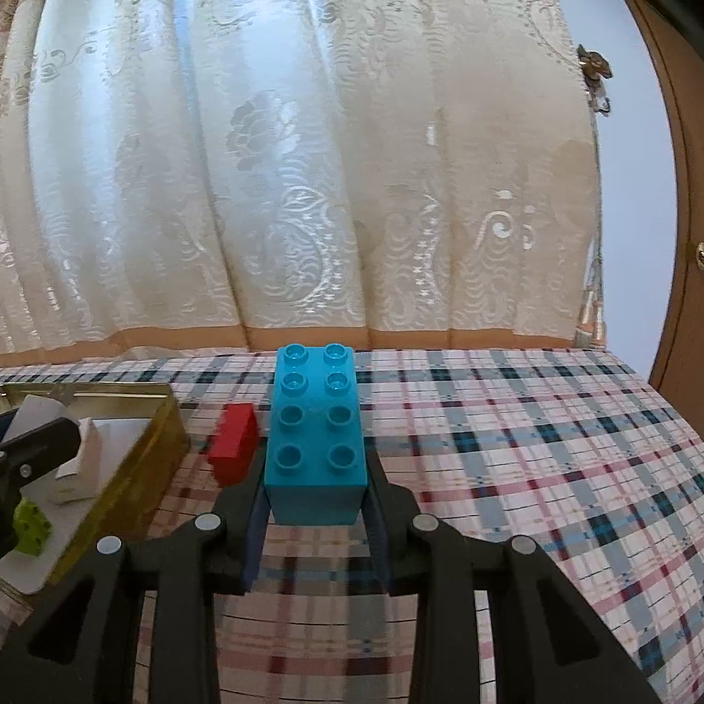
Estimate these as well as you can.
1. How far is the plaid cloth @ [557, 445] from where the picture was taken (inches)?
8.6 in
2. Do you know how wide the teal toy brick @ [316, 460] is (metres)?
0.030 m
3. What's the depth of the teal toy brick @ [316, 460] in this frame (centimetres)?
10.0 cm
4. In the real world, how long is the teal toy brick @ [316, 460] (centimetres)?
7.0 cm
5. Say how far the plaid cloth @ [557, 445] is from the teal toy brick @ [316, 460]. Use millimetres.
239 mm
